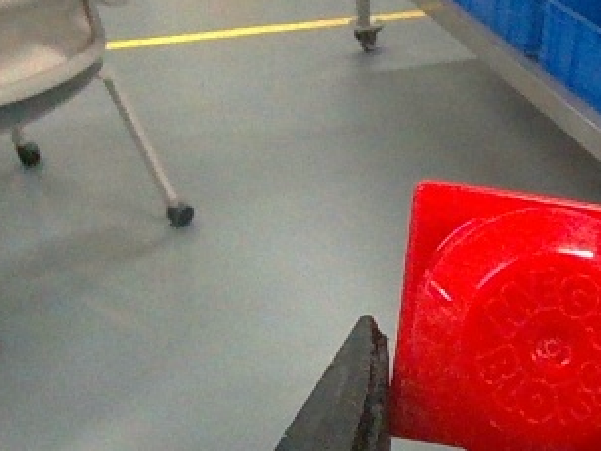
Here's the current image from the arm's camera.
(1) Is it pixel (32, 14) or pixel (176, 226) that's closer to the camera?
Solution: Pixel (32, 14).
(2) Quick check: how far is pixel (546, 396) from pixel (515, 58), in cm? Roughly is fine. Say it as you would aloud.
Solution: One hundred sixty-nine centimetres.
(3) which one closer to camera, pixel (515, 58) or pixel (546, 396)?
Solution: Pixel (546, 396).
